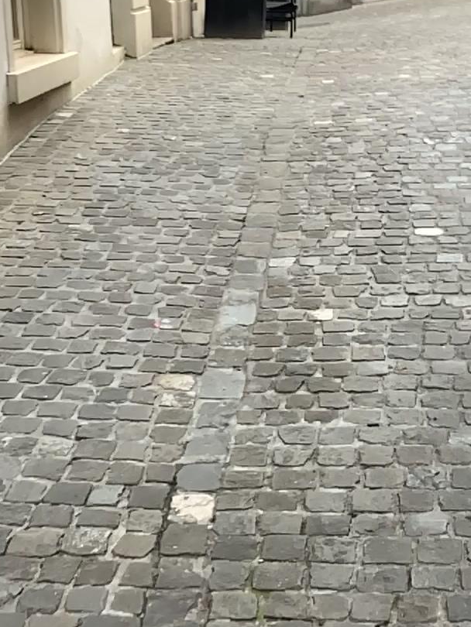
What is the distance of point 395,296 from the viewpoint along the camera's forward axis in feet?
13.2

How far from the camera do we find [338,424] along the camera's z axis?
3.21 metres

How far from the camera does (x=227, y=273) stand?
431 centimetres

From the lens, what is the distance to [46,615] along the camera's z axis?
8.26ft

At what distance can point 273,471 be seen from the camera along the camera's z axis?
3.01 meters

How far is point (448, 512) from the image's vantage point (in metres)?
2.78

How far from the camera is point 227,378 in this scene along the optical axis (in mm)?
3510
